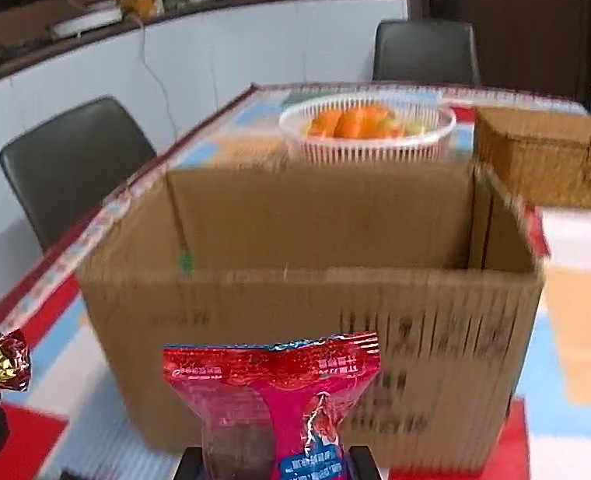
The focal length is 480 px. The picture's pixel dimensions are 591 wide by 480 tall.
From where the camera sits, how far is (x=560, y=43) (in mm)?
2079

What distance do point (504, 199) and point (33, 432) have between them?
1.281ft

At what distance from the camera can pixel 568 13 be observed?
1.982 meters

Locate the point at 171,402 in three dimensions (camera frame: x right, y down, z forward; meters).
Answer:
(-0.074, 0.096, 0.268)

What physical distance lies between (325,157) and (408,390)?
430 millimetres

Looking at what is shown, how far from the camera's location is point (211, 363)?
0.105 m

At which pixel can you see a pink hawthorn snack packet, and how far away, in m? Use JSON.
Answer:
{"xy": [277, 457], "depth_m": 0.092}

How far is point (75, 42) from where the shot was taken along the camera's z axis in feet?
4.223

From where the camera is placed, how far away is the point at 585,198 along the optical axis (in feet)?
1.819

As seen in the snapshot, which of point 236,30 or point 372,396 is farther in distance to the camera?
point 236,30

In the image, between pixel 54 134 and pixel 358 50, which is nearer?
pixel 54 134

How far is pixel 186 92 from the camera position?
6.321 ft

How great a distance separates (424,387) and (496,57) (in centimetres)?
246.1

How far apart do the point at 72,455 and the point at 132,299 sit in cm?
17.6

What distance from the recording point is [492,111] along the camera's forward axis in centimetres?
63.2

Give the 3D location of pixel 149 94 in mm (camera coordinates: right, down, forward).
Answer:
(-525, -555, 1669)

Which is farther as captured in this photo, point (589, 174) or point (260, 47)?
point (260, 47)

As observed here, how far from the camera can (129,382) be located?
0.264m
